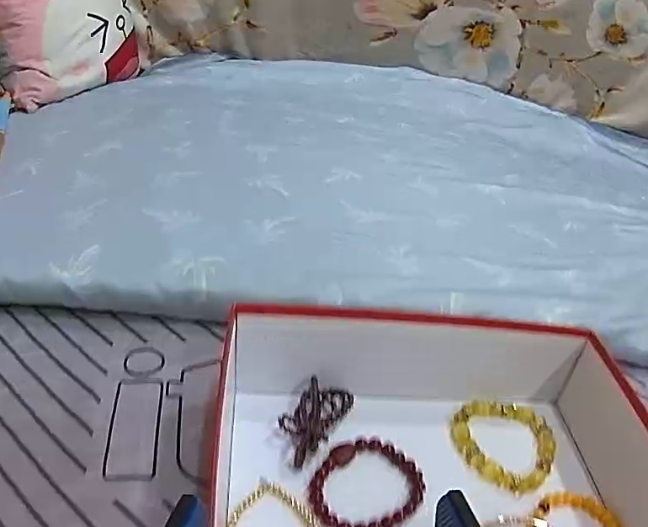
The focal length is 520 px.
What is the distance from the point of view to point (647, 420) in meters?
0.238

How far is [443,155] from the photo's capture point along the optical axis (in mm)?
681

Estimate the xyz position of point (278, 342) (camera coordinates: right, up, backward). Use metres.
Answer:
(-0.025, -0.044, -0.287)

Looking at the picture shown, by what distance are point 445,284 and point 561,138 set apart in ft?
2.376

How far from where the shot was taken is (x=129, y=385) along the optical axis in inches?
11.63

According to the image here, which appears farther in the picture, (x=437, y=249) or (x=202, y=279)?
(x=437, y=249)

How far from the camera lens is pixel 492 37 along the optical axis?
0.990 meters

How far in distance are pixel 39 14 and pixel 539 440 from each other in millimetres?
848

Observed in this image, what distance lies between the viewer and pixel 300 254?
38.7 centimetres

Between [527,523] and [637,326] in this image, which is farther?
[637,326]

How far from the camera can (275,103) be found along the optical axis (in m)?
0.782

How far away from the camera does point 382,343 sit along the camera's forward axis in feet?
0.964

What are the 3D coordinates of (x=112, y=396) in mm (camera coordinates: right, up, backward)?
(-127, -76, -284)

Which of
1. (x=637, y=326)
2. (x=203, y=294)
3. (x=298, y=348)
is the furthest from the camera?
(x=637, y=326)

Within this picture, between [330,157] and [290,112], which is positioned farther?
[290,112]

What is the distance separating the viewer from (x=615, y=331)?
36.7 cm

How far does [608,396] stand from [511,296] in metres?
0.121

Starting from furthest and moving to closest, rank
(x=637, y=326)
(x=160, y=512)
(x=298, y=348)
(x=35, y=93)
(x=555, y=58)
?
(x=555, y=58)
(x=35, y=93)
(x=637, y=326)
(x=298, y=348)
(x=160, y=512)

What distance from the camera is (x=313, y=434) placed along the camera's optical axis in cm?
27.2

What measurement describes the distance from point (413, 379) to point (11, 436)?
244mm

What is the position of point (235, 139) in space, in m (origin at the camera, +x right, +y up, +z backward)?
(-0.104, 0.151, -0.604)

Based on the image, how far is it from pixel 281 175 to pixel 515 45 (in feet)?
2.489

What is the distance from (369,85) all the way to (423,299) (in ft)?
2.306
